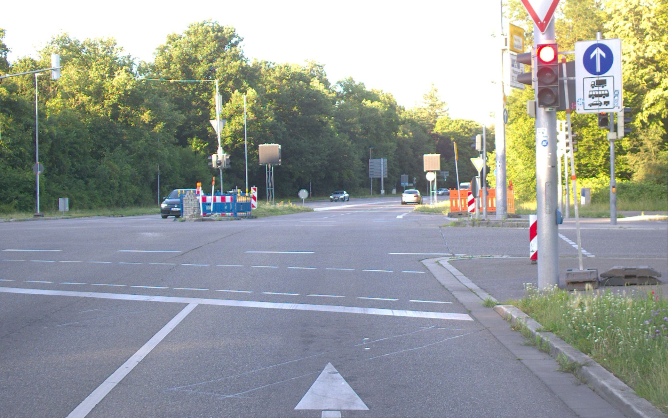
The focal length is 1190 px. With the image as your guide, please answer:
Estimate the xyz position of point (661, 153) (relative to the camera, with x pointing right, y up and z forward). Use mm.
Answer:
(18151, 2817, 65643)

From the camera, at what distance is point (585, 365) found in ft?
30.3

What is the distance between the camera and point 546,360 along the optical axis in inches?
399

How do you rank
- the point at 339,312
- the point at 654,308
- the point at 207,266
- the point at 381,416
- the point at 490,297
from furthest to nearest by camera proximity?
1. the point at 207,266
2. the point at 490,297
3. the point at 339,312
4. the point at 654,308
5. the point at 381,416

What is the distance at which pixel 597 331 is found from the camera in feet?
33.4

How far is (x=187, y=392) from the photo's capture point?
28.0 ft

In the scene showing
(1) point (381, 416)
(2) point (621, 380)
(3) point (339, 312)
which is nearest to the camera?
(1) point (381, 416)

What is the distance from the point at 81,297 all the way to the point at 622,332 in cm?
778

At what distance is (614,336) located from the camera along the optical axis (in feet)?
32.8

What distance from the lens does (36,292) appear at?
52.6ft

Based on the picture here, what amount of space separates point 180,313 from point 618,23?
65873 mm

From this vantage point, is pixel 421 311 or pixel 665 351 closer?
pixel 665 351

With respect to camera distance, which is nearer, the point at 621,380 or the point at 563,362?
the point at 621,380

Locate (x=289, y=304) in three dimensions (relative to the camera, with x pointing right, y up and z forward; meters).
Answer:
(-0.51, -1.20, 14.41)

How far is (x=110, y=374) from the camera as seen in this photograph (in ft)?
30.6

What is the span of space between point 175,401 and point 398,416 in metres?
1.58

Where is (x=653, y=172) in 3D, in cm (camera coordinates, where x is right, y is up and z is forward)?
(1747, 173, 6469)

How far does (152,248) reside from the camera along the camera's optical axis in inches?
1006

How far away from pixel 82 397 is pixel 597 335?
4.45m

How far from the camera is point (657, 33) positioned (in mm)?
74774

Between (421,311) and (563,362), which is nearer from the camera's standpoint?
(563,362)

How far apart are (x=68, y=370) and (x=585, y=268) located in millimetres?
11270

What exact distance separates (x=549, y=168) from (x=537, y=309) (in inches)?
2316
